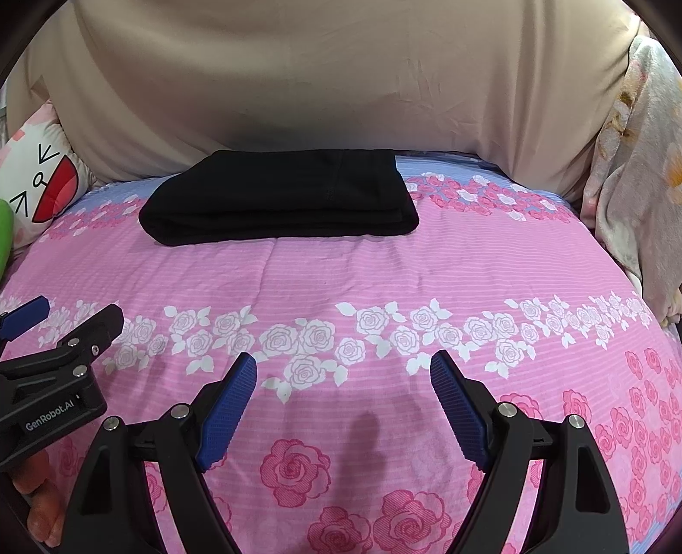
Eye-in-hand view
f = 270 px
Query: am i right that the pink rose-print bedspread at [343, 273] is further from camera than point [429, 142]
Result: No
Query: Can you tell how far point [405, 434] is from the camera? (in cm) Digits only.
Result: 12.2
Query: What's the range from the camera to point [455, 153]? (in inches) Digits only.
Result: 17.8
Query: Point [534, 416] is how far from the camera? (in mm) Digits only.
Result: 119
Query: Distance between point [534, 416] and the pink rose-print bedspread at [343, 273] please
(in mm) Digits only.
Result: 183
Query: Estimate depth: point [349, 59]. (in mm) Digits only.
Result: 282
